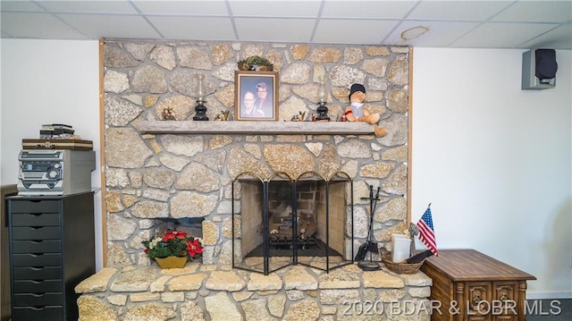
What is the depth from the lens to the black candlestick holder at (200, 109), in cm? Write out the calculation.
Opposite edges: (200, 100), (200, 121)
Real size parallel to the image plane ≈ 17.7 cm
Size in the image = 121 − 100 = 21 px
Focal length ≈ 280 px
Distance from the camera = focal length × real size / size in the image = 280 × 17.7 / 21 = 236.0 cm
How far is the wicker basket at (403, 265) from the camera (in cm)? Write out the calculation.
Opposite edges: (382, 260), (419, 270)
Real size parallel to the image plane ≈ 31.7 cm
Size in the image = √((419 − 382)² + (270 − 260)²) = 38 px
Distance from the camera = focal length × real size / size in the image = 280 × 31.7 / 38 = 233.6 cm
